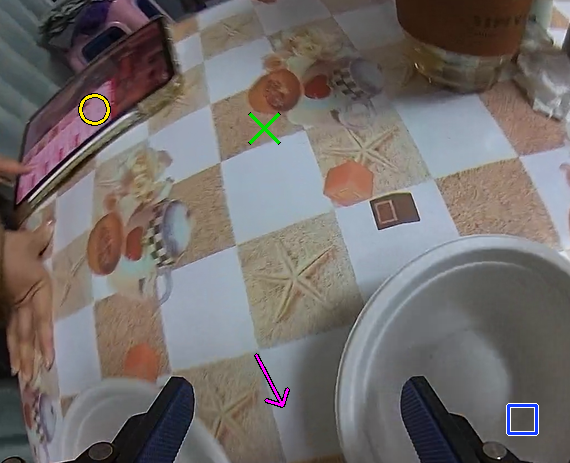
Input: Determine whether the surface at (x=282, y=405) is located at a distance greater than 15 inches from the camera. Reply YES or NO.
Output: NO
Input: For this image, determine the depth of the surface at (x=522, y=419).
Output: 5 inches
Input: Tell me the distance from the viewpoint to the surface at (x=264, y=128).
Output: 10 inches
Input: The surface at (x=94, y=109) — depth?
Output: 12 inches
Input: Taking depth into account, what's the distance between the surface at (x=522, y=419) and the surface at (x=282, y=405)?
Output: 5 inches
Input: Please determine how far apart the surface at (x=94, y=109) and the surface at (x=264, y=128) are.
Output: 8 inches
